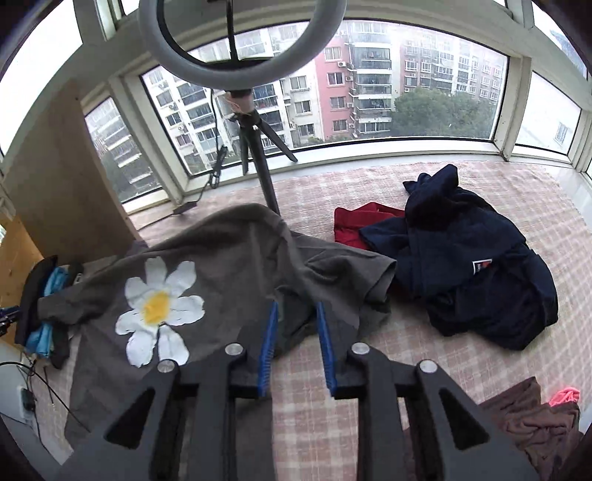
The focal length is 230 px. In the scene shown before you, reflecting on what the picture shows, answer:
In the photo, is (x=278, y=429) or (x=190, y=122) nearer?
(x=278, y=429)

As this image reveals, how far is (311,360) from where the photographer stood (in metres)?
0.244

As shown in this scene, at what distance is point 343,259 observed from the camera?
10.20 inches

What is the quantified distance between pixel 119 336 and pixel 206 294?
0.619ft

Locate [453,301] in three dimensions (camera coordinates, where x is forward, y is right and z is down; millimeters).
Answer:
(215, 183, 64)

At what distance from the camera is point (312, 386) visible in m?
0.224

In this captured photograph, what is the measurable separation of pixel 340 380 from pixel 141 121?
0.515 m

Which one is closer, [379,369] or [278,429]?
[379,369]

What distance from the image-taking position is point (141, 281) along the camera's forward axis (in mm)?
342

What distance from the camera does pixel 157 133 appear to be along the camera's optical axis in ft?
1.220

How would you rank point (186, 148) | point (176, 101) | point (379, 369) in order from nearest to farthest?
point (379, 369) < point (176, 101) < point (186, 148)

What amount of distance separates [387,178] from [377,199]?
0.252 feet

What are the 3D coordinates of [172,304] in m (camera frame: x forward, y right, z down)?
(0.307, -0.194, 0.089)

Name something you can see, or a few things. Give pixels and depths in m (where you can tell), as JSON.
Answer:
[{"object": "cable", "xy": [216, 174]}, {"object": "black tripod", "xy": [259, 155], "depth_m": 0.334}, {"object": "green tree", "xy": [440, 111], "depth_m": 0.398}, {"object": "bay window", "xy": [370, 96]}, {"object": "pink checked mat", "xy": [481, 370]}, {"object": "ring light", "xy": [242, 44]}]

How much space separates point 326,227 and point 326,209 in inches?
1.71

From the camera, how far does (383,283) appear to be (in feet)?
0.808

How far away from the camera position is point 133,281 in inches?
13.57

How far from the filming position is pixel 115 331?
28.1cm
